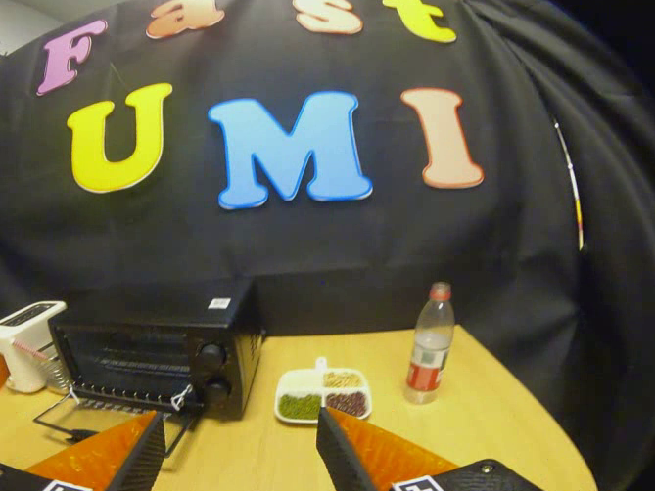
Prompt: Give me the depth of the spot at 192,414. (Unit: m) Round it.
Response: 0.37 metres

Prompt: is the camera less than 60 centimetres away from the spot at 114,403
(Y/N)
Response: Y

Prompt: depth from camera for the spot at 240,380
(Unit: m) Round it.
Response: 0.39 metres

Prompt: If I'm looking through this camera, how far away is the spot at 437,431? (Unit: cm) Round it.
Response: 38 centimetres

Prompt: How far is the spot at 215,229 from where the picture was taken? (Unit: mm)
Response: 642 millimetres

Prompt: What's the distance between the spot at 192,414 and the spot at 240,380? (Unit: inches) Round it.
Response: 4 inches

